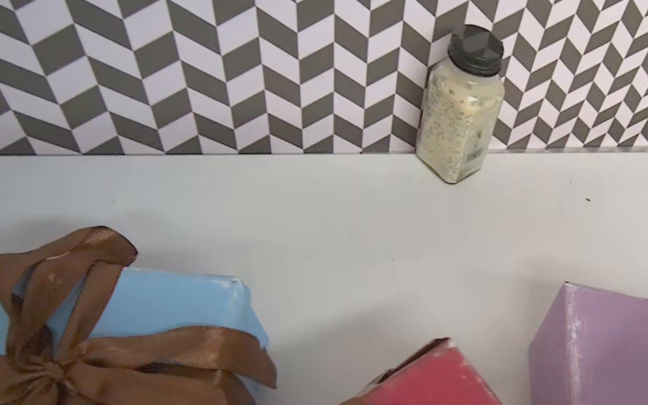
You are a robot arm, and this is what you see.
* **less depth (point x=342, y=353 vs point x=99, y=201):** point x=342, y=353
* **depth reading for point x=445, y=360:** 10.2 inches
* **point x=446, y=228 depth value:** 16.9 inches
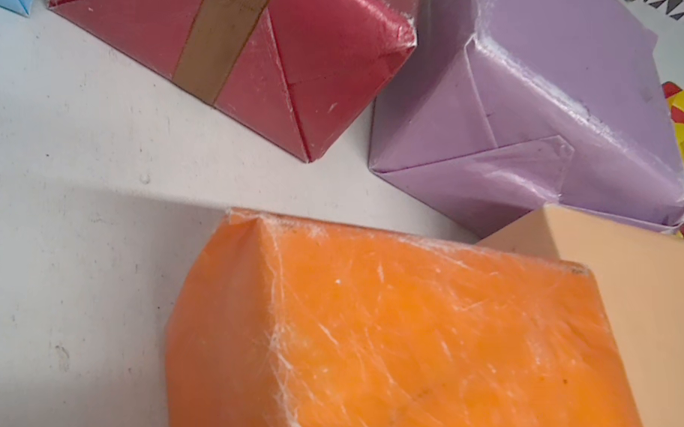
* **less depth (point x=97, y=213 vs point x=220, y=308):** point x=220, y=308
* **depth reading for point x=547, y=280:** 7.2 inches
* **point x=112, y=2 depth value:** 7.9 inches
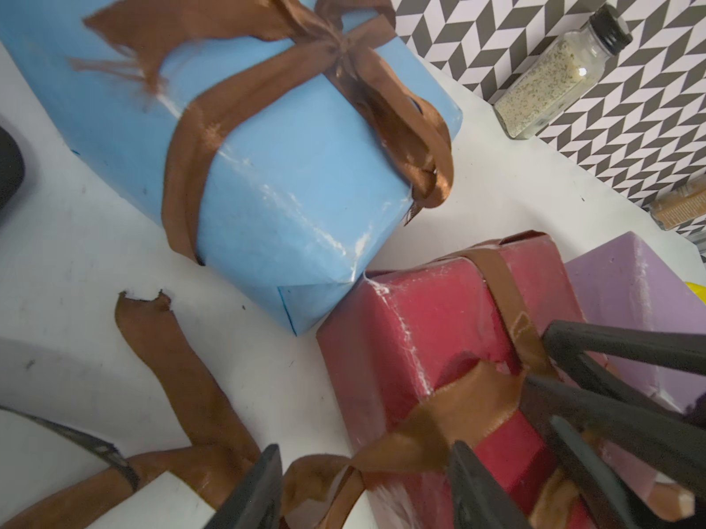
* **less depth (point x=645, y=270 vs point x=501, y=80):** point x=645, y=270
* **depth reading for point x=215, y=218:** 4.3 inches
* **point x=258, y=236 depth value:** 4.3 inches
